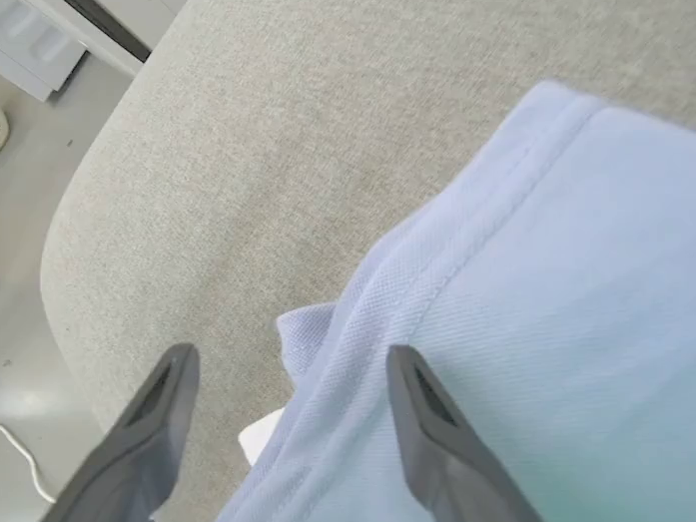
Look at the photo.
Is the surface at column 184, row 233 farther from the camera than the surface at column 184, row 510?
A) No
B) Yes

B) Yes

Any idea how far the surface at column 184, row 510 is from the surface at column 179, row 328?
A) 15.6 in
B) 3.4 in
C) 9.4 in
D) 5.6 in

B) 3.4 in

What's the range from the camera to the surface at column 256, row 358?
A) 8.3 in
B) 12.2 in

A) 8.3 in

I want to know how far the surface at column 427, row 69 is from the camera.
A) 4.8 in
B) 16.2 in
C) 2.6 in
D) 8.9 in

D) 8.9 in

